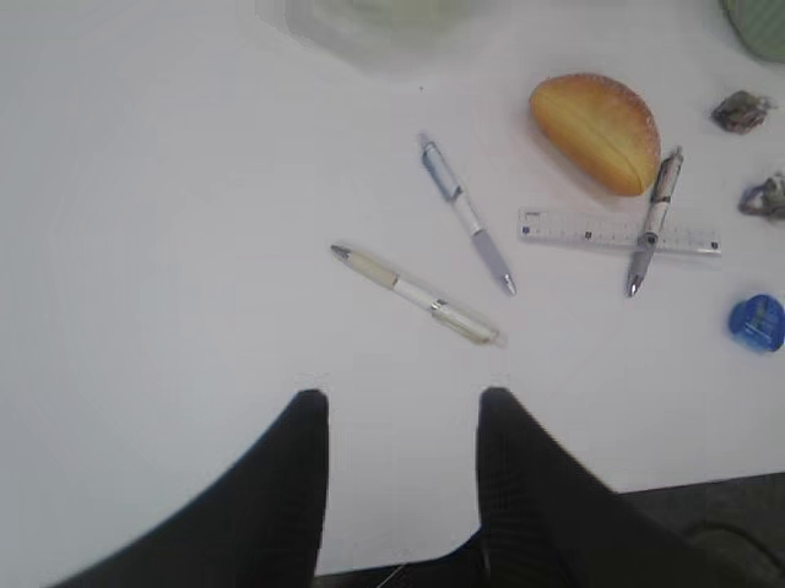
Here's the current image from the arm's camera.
1. If the ruler at [557, 227] were dragged vertically to the bottom of the photo, would the bottom-left quarter contain it?
no
2. Is it false that the ruler at [557, 227] sits right of the photo's centre?
no
